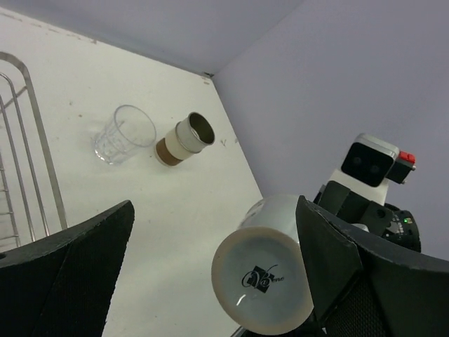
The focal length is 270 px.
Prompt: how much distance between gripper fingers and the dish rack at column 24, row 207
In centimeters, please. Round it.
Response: 35

